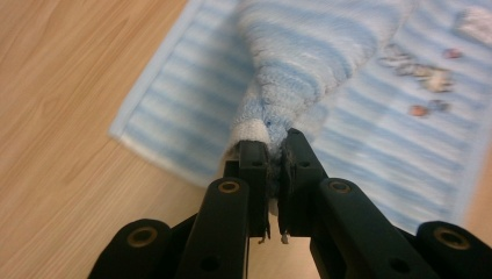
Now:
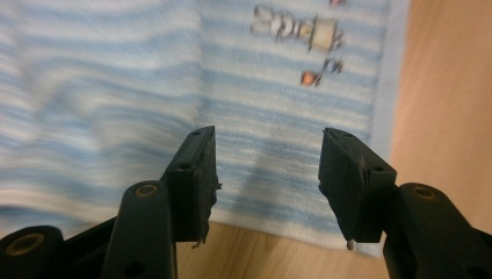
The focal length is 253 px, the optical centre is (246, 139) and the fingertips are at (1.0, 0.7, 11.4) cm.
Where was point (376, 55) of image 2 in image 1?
[476, 105]
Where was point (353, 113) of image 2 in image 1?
[449, 146]
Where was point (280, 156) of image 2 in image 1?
[386, 165]
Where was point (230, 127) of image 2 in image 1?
[350, 134]
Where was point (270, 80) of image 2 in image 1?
[387, 105]
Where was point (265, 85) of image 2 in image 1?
[382, 108]
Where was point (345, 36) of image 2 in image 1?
[455, 85]
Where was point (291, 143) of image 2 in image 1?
[396, 157]
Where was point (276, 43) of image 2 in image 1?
[396, 77]
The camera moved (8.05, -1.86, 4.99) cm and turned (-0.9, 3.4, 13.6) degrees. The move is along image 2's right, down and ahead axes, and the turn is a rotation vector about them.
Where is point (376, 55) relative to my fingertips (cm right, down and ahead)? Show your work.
Match in image 1: (476, 105)
Lens distortion: small
Without the rotation = (476, 105) rotated by (0.9, -3.4, -13.6) degrees = (437, 54)
Parallax in x = 437 - 376 = 61 px
Pixels from centre = 437 - 246 = 191 px
Depth = (focal length · move right - pixels from centre · move ahead) / parallax = (253 · 8.05 - 191 · 4.99) / 61 = (2036.65 - 953.09) / 61 = 1083.56 / 61 = 17.8 cm
Right of the camera = (x - centre x) · depth / focal length = (376 - 246) · 17.8 / 253 = 9.1 cm
Down from the camera = (y - centre y) · depth / focal length = (55 - 139) · 17.8 / 253 = -5.9 cm
From the fingertips = (right, down, depth) - fingertips = (9.1, -5.9, 17.8) - (1.0, 0.7, 11.4) = (8.1, -6.6, 6.4) cm
Between the fingers? no
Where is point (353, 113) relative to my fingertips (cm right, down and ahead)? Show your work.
Match in image 1: (449, 146)
Lens distortion: small
Without the rotation = (449, 146) rotated by (0.9, -3.4, -13.6) degrees = (421, 98)
Parallax in x = 421 - 353 = 68 px
Pixels from centre = 421 - 246 = 175 px
Depth = (focal length · move right - pixels from centre · move ahead) / parallax = (253 · 8.05 - 175 · 4.99) / 68 = (2036.65 - 873.25) / 68 = 1163.4 / 68 = 17.1 cm
Right of the camera = (x - centre x) · depth / focal length = (353 - 246) · 17.1 / 253 = 7.2 cm
Down from the camera = (y - centre y) · depth / focal length = (113 - 139) · 17.1 / 253 = -1.8 cm
From the fingertips = (right, down, depth) - fingertips = (7.2, -1.8, 17.1) - (1.0, 0.7, 11.4) = (6.2, -2.5, 5.7) cm
Between the fingers? no
